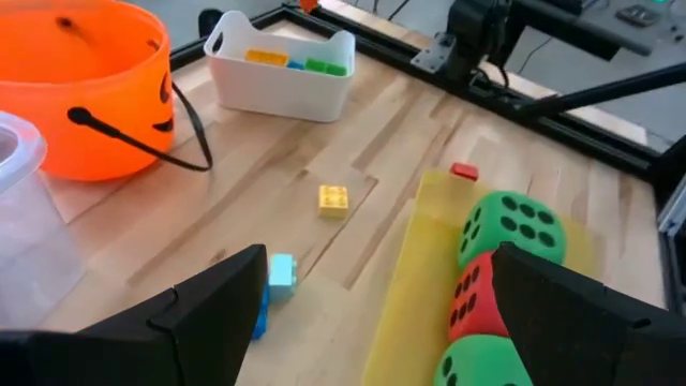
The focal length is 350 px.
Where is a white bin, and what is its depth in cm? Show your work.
Position in the image: (261, 87)
Edge pixels: (207, 54), (350, 81)
Apparent size = √((350 − 207)² + (81 − 54)²) = 146 px
Actual size ≈ 18.3 cm
Distance = focal length × actual size / apparent size = 350 × 18.3 / 146 = 43.9 cm
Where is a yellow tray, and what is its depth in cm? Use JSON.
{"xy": [411, 339], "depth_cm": 32.4}
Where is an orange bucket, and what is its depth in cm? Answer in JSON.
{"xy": [62, 69], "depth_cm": 39.8}
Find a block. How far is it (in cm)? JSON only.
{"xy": [508, 218], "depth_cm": 33.3}
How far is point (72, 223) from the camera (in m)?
0.341
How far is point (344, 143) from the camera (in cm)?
49.0
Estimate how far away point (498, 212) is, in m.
0.336
